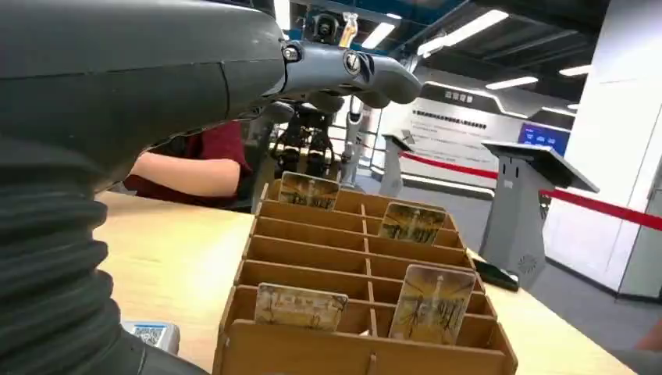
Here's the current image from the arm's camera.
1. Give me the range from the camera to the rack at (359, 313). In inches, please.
9.0 inches
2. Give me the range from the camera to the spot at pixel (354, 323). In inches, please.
9.1 inches
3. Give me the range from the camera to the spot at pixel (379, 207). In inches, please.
12.9 inches
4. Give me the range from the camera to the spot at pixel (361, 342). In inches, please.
8.1 inches
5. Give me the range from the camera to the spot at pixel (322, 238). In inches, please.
11.2 inches
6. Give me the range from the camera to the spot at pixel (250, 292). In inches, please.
8.7 inches
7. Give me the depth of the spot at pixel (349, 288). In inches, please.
9.8 inches
